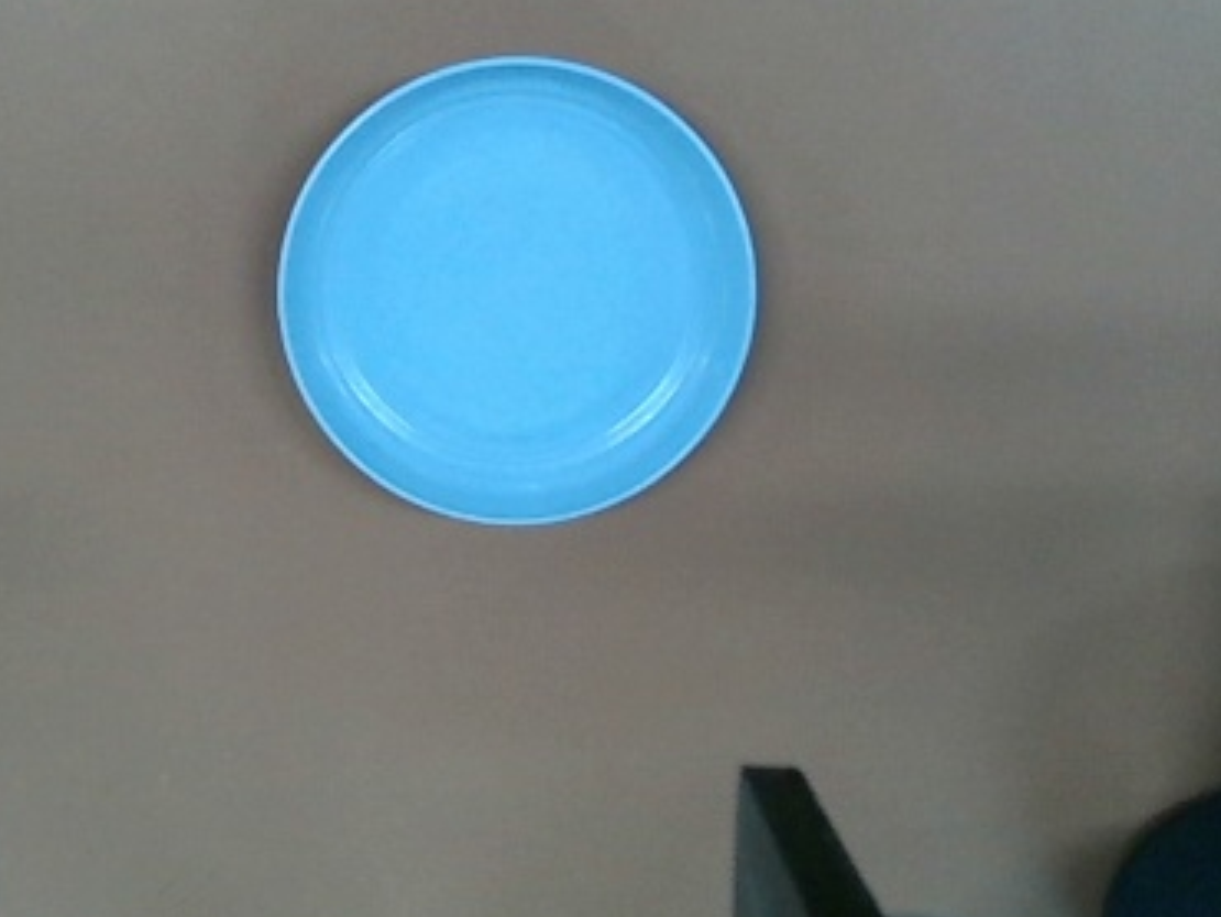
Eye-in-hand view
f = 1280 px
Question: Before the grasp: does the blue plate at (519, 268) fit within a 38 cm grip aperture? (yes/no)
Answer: yes

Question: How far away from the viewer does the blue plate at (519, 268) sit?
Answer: 54.5 cm

